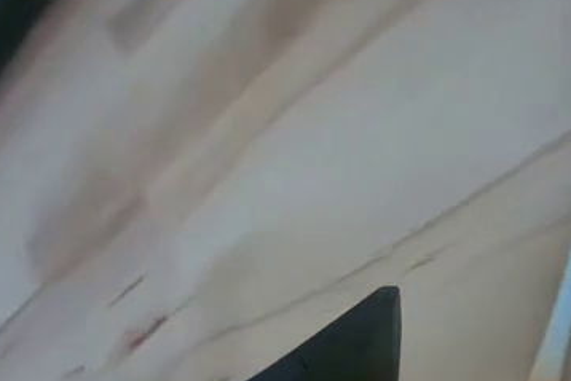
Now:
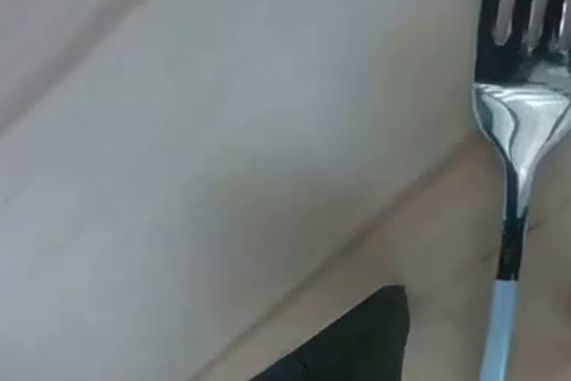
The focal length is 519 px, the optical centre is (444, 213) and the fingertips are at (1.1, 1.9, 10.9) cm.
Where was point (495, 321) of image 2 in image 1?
out of view
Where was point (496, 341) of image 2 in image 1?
out of view
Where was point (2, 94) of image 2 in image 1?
[304, 79]
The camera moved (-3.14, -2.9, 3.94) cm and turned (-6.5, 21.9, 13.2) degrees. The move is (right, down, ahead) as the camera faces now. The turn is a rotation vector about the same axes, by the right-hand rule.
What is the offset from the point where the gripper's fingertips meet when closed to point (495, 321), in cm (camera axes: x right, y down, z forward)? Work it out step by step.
In image 1: out of view, so can't triangulate
Estimated depth ≈ 11.4 cm
Right of the camera = (x - centre x) × depth / focal length = (495 - 444) × 11.4 / 519 = 1.1 cm
Down from the camera = (y - centre y) × depth / focal length = (321 - 213) × 11.4 / 519 = 2.4 cm
From the fingertips = (right, down, depth) - fingertips = (1.1, 2.4, 11.4) - (1.1, 1.9, 10.9) = (0.0, 0.5, 0.5) cm
Between the fingers? yes
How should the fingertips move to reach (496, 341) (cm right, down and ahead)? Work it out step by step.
In image 1: out of view, so can't triangulate
Estimated depth ≈ 11.5 cm
Right of the camera = (x - centre x) × depth / focal length = (496 - 444) × 11.5 / 519 = 1.2 cm
Down from the camera = (y - centre y) × depth / focal length = (341 - 213) × 11.5 / 519 = 2.8 cm
From the fingertips = (right, down, depth) - fingertips = (1.2, 2.8, 11.5) - (1.1, 1.9, 10.9) = (0.1, 0.9, 0.6) cm
Between the fingers? maybe
